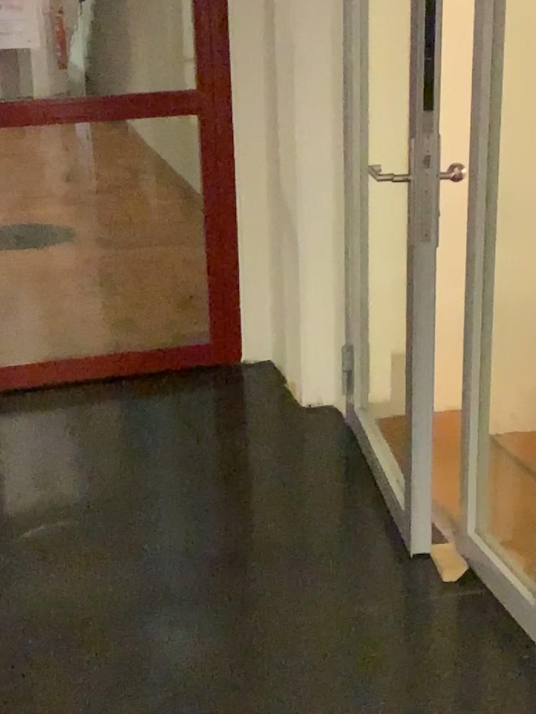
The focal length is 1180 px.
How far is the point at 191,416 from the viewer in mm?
4272

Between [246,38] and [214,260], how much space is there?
847 millimetres

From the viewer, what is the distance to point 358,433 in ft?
13.2

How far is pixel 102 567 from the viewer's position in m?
3.25

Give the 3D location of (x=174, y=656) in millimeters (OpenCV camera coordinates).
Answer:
(-223, 714, 2826)

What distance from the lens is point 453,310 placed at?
9.94 ft

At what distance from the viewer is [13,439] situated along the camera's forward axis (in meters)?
4.13

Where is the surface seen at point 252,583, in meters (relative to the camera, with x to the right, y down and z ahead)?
(-0.04, 0.60, 3.15)

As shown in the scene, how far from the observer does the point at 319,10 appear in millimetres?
3892

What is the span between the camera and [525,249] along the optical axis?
10.00 feet

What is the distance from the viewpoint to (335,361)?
4.18 metres

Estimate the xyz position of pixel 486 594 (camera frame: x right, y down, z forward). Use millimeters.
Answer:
(559, 609, 3040)

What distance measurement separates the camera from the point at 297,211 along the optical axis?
427 centimetres
